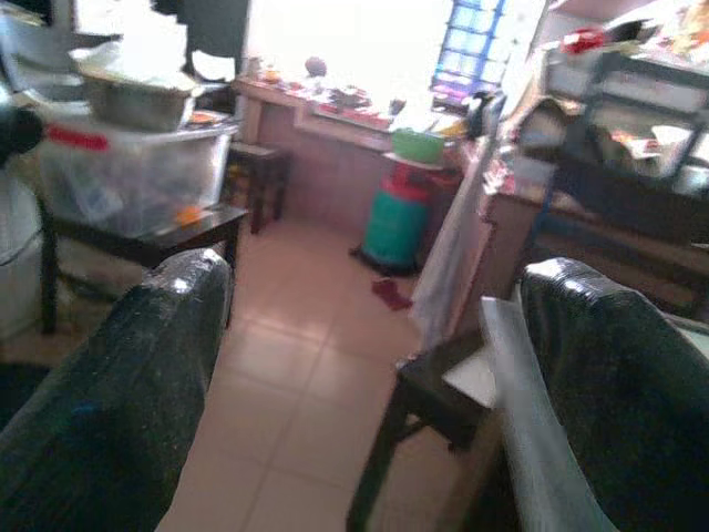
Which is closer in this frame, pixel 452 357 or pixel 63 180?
pixel 452 357

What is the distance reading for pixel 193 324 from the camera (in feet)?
0.26

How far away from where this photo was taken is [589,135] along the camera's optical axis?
1076 mm

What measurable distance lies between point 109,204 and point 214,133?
12.93 inches

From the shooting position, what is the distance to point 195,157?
3.790 feet

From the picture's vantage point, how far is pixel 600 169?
90.6 centimetres

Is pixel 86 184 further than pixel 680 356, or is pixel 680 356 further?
pixel 86 184

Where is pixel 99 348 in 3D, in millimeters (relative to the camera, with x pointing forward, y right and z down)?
(63, -36, 12)

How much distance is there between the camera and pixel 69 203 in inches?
41.13

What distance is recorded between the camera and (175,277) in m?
0.08

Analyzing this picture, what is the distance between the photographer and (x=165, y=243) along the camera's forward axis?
1.06m

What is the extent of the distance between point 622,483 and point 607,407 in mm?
11

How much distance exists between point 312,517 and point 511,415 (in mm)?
859

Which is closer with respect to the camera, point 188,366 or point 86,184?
point 188,366

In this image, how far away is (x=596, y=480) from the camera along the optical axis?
0.07m

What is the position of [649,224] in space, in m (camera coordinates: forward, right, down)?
(0.879, 0.575, -0.072)

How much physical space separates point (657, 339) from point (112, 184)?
1.12 meters

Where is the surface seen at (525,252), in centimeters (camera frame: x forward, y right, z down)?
(102.2, 38.6, -2.1)

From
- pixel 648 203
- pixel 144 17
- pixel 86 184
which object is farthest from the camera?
pixel 144 17

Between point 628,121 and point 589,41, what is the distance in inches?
7.87

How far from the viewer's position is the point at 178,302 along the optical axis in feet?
0.24

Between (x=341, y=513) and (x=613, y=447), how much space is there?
41.87 inches

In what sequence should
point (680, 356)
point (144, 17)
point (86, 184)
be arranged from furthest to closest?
1. point (144, 17)
2. point (86, 184)
3. point (680, 356)
